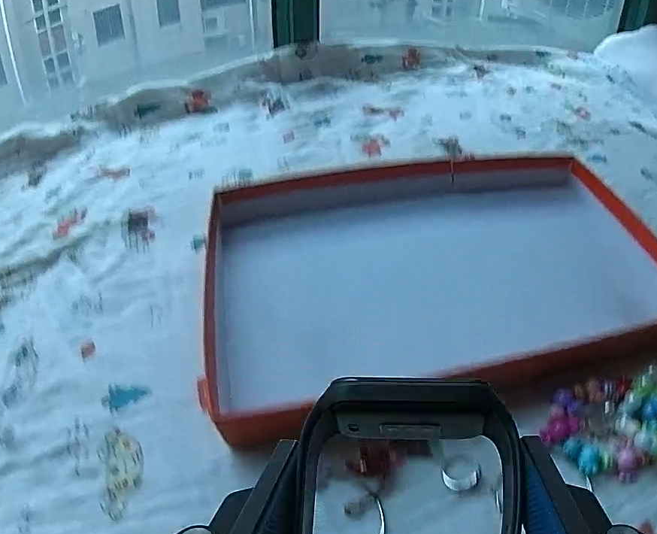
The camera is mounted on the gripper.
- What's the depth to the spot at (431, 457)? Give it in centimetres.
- 20.0 centimetres.
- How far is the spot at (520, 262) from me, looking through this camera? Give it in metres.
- 0.295 metres.
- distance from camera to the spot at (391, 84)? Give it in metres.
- 0.531 metres.
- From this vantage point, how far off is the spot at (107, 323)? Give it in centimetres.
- 28.3 centimetres.
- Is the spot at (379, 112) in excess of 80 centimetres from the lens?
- No.
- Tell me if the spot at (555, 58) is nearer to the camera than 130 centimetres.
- Yes.
